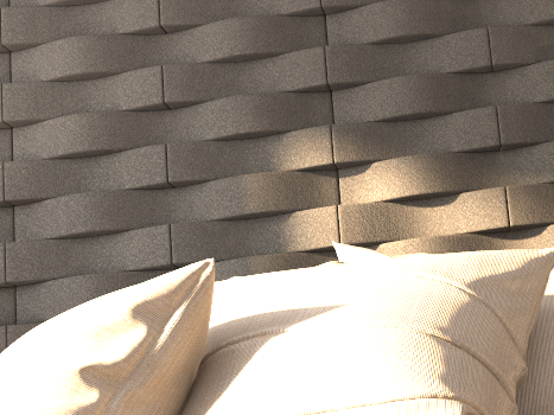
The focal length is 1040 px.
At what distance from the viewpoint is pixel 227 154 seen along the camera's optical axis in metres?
2.61

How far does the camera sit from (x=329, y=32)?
263 cm

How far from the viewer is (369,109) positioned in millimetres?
2538

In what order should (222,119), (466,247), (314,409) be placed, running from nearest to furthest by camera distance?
(314,409), (466,247), (222,119)

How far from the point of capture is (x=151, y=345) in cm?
143

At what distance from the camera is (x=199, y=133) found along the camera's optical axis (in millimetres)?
2634

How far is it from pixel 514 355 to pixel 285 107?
4.07 ft

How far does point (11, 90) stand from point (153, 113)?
350mm

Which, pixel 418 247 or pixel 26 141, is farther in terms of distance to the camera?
pixel 26 141

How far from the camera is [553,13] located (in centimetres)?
246

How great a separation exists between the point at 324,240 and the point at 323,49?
1.55 ft

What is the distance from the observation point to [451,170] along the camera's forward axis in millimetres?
2447

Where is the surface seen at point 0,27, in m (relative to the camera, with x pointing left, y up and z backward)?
(0.67, 0.44, -2.79)

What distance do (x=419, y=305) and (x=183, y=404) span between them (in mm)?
379

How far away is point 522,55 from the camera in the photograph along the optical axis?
2.47m

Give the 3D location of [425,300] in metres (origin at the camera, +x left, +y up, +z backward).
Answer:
(-0.21, -0.13, -1.46)

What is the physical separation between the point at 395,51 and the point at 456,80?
0.56 ft

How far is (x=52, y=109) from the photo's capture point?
273cm

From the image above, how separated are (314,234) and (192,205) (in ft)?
1.04

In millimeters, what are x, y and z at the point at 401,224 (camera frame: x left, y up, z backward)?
(-292, -40, -2466)

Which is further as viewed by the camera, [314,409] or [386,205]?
[386,205]

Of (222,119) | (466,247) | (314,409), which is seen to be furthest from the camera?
(222,119)

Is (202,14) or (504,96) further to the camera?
(202,14)
